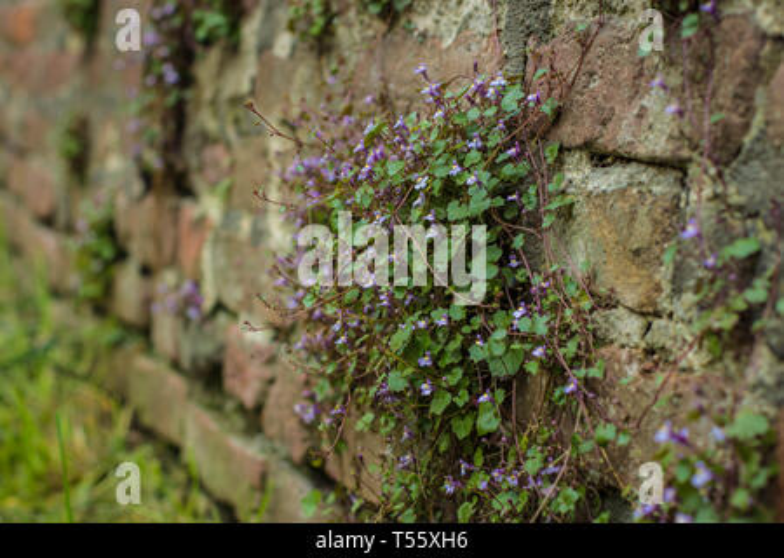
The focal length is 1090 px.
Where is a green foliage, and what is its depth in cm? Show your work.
Location: (96, 251)
Endpoints: (94, 302), (98, 204)
Size in the image = sqrt((98 - 94)**2 + (302 - 204)**2) = 98 px
Actual size ~ 10.6 cm
Depth = focal length * actual size / size in the image = 1090 * 10.6 / 98 = 117.9 cm
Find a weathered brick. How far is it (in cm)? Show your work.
Location: (286, 415)
Endpoints: (281, 367), (297, 462)
Size in the image = sqrt((297 - 281)**2 + (462 - 367)**2) = 96 px
Actual size ~ 7.9 cm
Depth = focal length * actual size / size in the image = 1090 * 7.9 / 96 = 89.7 cm
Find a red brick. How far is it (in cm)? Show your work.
Location: (246, 367)
Endpoints: (237, 325), (253, 407)
Size in the image = sqrt((253 - 237)**2 + (407 - 325)**2) = 84 px
Actual size ~ 7.1 cm
Depth = focal length * actual size / size in the image = 1090 * 7.1 / 84 = 92.1 cm
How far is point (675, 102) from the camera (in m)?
0.65
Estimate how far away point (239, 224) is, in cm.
94.2
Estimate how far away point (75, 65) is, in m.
1.25
